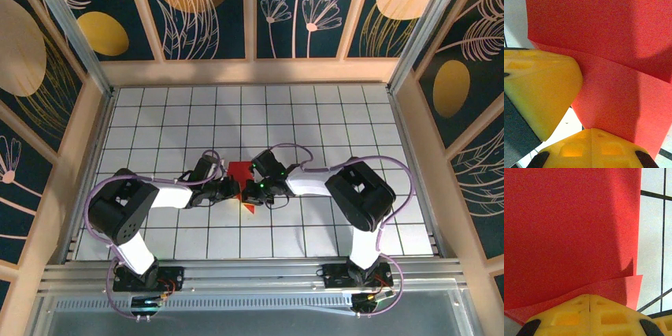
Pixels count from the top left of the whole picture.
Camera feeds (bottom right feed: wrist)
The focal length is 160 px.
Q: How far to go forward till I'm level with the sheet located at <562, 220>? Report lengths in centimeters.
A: About 0.8 centimeters, forward only.
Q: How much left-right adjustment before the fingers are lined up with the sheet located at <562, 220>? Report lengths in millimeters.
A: I'd say 13 millimeters left.
